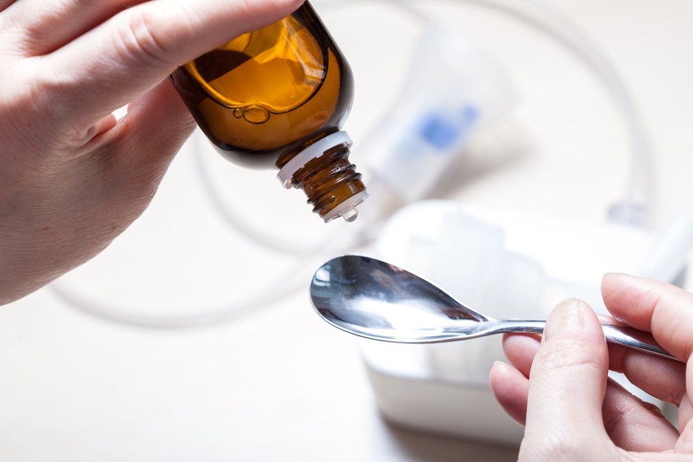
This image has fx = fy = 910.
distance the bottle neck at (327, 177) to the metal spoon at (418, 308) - 6.2 cm
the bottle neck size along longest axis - 2.2 cm
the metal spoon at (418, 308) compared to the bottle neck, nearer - The bottle neck
